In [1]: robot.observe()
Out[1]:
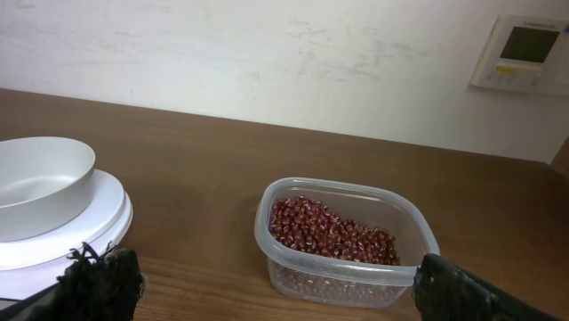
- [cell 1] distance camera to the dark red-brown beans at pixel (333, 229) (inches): 10.9
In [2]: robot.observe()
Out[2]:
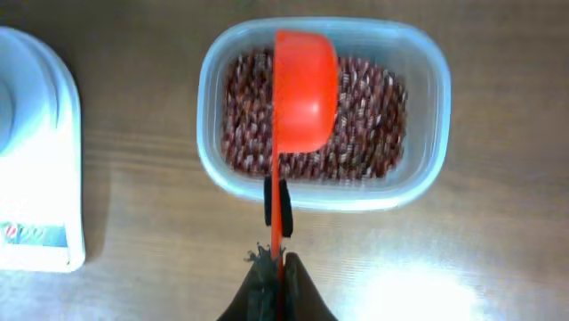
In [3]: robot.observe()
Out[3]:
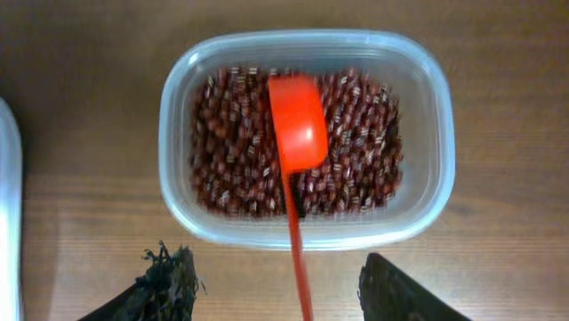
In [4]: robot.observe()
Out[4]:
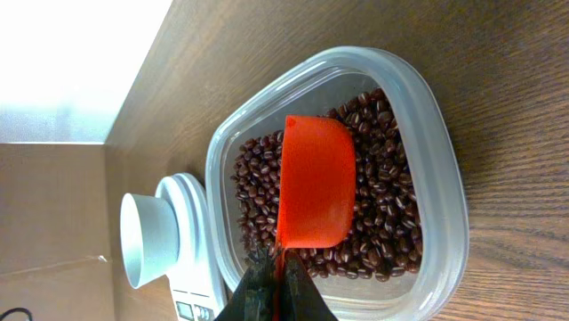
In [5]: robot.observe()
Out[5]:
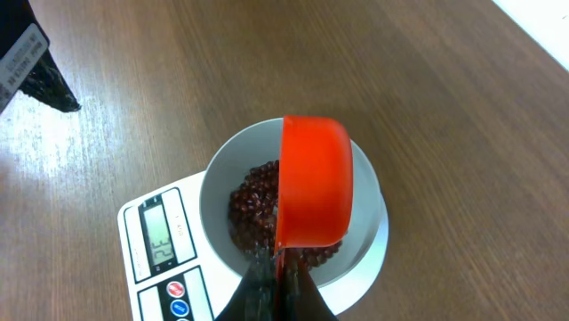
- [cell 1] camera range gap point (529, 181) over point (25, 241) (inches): 11.5
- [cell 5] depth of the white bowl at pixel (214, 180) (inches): 8.1
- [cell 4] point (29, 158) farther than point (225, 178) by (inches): 28.6
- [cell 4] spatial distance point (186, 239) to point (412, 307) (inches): 11.9
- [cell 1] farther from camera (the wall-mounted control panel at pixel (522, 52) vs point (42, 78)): point (42, 78)
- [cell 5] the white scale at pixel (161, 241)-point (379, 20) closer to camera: white scale at pixel (161, 241)
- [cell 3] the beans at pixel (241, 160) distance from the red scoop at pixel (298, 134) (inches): 1.5
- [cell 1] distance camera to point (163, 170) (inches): 16.9
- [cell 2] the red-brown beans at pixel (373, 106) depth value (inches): 8.5
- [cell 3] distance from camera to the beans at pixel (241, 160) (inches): 6.8
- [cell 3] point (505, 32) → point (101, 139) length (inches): 13.6
